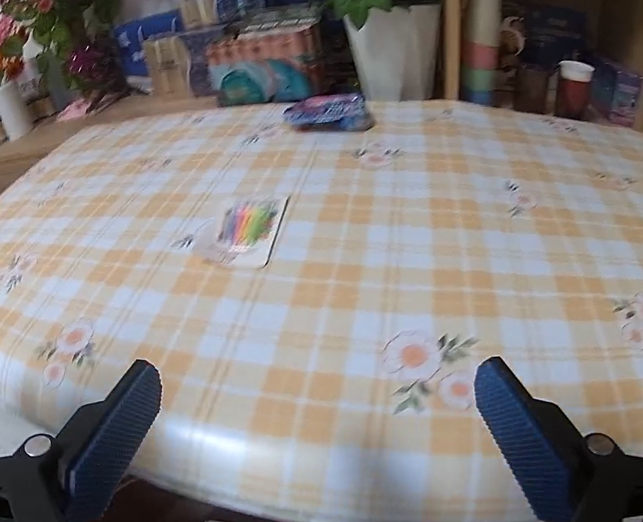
**How far is point 465,477 from where the picture was taken? Round it. Reply in plain English.**
Somewhere near 0.18 meters.

**How far is the blue-purple wrapped pack located at 330,112 from where the picture was taken? Round it. Reply in plain English.**
Somewhere near 0.53 meters.

**How far is point 269,234 from where the picture was taken? Round it. Reply in plain English.**
Somewhere near 0.36 meters.

**How far is point 73,302 from where the picture was taken? Round it. Reply in plain English.**
Somewhere near 0.31 meters.

**How far is point 234,215 from where the picture was taken? Round it. Reply in plain English.**
Somewhere near 0.39 meters.

**How far is point 135,346 from where the picture was taken? Round it. Reply in plain English.**
Somewhere near 0.27 meters.

